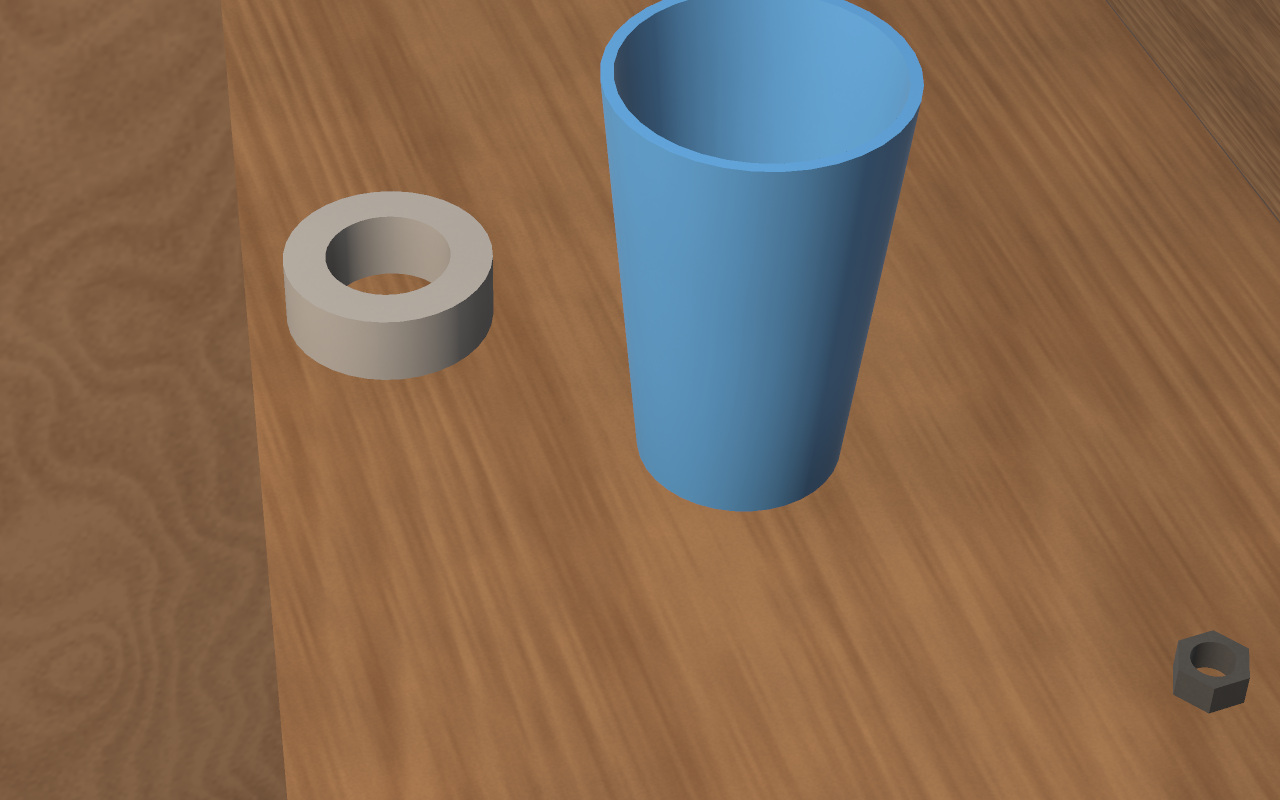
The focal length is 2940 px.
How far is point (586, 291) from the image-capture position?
0.77 meters

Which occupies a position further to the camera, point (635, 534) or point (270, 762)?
point (635, 534)

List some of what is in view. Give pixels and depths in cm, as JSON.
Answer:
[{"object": "nut", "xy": [1216, 658], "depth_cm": 67.5}]

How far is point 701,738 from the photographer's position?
65.7cm

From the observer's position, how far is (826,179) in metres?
0.64

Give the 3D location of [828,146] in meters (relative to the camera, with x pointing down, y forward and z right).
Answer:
(-0.060, 0.700, 0.045)

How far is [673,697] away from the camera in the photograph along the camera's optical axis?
0.67m

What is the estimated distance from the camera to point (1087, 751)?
0.66 metres

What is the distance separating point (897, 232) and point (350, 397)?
0.16 metres

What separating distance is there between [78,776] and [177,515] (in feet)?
0.21

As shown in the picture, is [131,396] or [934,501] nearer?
[131,396]

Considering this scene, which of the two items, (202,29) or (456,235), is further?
(456,235)

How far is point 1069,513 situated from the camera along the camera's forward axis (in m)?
0.71

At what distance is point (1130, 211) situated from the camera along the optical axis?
0.81 metres

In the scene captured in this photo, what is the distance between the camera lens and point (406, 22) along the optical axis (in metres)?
0.86

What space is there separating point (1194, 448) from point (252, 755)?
0.26 m

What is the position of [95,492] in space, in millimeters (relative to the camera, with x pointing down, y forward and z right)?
(17, 531, -98)

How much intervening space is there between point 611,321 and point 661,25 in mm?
110
